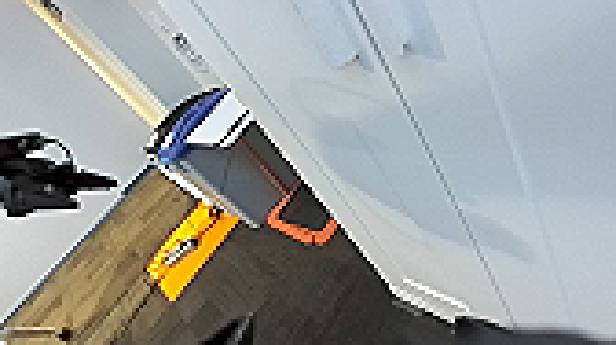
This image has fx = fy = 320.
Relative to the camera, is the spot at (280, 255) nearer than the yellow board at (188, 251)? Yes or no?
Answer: Yes
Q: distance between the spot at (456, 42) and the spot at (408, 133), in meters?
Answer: Around 0.153 meters
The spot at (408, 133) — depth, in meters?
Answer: Around 0.422 meters
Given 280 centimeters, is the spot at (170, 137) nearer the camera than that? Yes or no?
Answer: Yes
